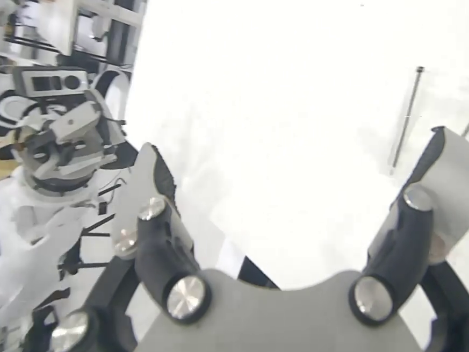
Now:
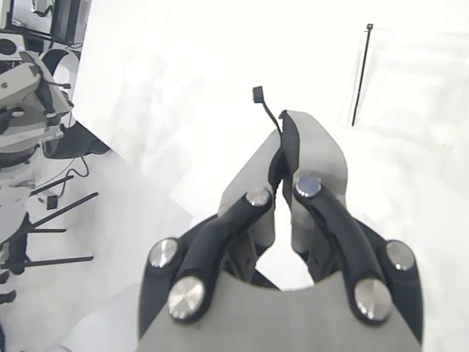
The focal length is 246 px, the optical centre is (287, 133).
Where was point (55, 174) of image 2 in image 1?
[105, 183]
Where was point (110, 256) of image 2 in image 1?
hidden
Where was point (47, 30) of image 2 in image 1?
[102, 53]
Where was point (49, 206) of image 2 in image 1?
[100, 212]
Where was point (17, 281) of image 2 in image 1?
[72, 280]
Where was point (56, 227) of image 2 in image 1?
[106, 232]
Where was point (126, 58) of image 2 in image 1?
[170, 84]
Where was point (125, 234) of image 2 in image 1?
hidden
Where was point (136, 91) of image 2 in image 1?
[178, 115]
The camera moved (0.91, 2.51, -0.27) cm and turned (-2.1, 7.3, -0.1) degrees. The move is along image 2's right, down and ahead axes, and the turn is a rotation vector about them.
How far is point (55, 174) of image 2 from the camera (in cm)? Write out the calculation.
Same point in image 1: (105, 183)
Lens distortion: too large to triangulate
Estimated depth ~ 217.2 cm
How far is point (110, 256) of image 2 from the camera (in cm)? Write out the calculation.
Same point in image 1: hidden, so can't triangulate
Estimated depth ~ 184.4 cm
